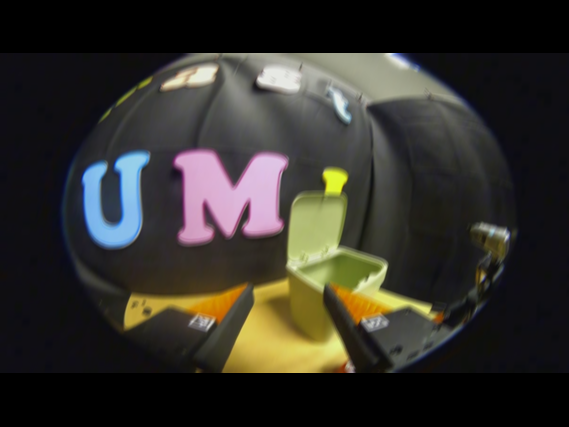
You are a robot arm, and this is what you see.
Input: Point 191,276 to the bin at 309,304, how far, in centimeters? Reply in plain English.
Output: They're about 39.4 cm apart.
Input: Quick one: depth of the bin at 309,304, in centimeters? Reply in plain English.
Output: Approximately 26.9 cm.
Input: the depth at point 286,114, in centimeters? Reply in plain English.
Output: Roughly 46.7 cm.
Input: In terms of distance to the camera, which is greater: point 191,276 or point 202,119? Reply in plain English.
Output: It's point 191,276.
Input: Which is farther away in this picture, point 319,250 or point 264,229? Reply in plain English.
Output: Point 264,229 is further.
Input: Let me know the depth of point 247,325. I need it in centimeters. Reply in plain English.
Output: Approximately 35.2 cm.
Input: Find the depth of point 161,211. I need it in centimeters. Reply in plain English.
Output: It's 30.7 cm away.
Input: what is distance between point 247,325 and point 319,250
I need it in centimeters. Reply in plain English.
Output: Estimated: 36.7 cm.
